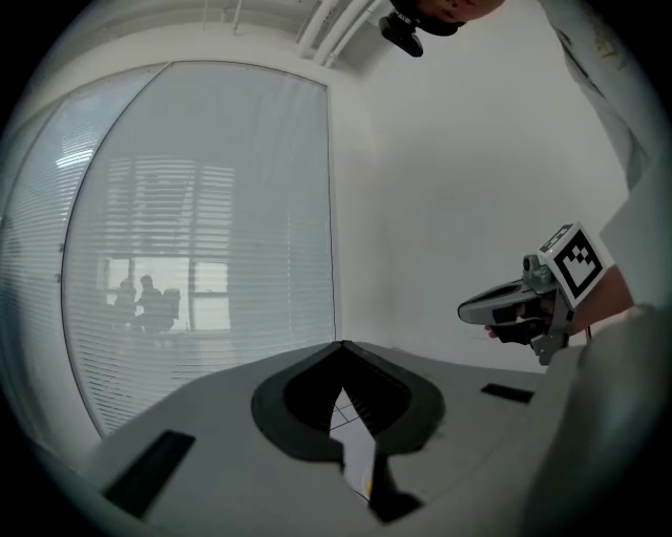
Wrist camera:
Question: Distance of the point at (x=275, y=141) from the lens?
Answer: 50.9 centimeters.

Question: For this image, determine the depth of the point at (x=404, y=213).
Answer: 63.9 centimeters.

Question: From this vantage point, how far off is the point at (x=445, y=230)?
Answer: 49.1 centimeters.

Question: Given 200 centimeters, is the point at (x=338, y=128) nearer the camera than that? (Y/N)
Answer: Y.

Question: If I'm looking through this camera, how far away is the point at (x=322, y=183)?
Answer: 59.4 centimeters.

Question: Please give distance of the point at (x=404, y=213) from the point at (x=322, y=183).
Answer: 36.9 centimeters.

